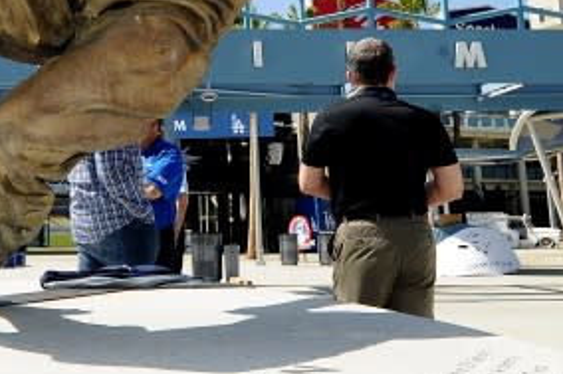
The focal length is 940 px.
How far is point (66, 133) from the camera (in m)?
2.49
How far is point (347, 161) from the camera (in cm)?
411.1
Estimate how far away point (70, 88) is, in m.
2.48
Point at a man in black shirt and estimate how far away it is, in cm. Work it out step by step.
Location: (381, 185)
Edge pixels: (367, 38), (393, 309)
Size in pixels = sqrt((393 - 367)^2 + (309 - 38)^2) = 272 px
Physical size: about 118.0 cm
Distance = focal length * physical size / size in pixels = 940 * 118.0 / 272 = 407.8 cm
